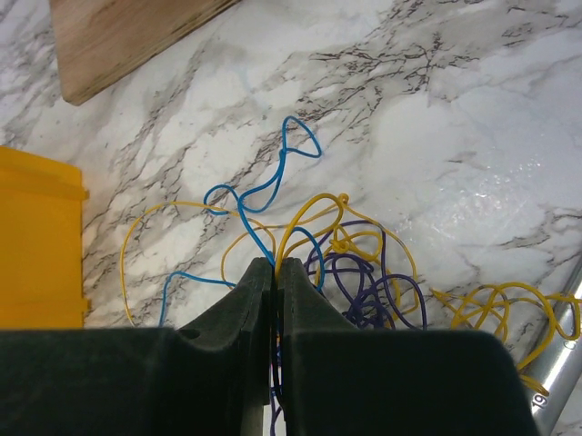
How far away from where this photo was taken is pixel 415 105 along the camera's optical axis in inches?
7.91

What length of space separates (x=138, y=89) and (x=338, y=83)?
168 millimetres

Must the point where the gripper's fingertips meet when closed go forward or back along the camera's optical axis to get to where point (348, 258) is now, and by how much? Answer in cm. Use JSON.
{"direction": "forward", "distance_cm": 5.3}

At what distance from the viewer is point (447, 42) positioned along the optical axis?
7.83 inches

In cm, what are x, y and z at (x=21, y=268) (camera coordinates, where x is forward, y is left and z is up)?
(23.3, 18.0, -3.2)

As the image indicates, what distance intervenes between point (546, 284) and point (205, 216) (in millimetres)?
199

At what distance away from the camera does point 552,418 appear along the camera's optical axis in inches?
6.03

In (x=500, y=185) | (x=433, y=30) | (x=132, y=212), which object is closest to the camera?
(x=500, y=185)

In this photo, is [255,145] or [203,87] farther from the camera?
[203,87]

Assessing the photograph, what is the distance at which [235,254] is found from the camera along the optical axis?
23.2 cm

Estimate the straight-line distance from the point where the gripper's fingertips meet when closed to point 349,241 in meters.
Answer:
0.07

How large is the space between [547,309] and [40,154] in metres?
0.40

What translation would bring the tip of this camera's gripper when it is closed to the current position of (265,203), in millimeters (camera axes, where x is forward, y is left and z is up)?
(79, 12, 30)

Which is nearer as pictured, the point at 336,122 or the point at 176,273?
the point at 336,122

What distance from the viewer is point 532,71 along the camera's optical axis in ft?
0.59

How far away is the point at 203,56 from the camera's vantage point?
265 mm

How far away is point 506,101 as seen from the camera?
0.18 metres

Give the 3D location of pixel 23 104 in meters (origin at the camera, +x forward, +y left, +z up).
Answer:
(0.345, 0.264, 0.113)

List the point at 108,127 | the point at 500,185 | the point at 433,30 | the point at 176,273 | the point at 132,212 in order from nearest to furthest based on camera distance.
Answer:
the point at 500,185 < the point at 433,30 < the point at 176,273 < the point at 132,212 < the point at 108,127

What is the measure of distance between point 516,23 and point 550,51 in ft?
0.08

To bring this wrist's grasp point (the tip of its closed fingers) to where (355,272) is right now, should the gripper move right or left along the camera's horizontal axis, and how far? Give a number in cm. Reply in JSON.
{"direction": "right", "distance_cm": 4.1}

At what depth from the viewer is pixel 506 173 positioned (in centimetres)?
17.9

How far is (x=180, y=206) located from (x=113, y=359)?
232 millimetres

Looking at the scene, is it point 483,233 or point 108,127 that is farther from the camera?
point 108,127

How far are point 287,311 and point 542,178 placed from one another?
155 mm

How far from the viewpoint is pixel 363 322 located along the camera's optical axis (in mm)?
193

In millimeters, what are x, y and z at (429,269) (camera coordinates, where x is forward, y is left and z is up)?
(186, -71, -26)
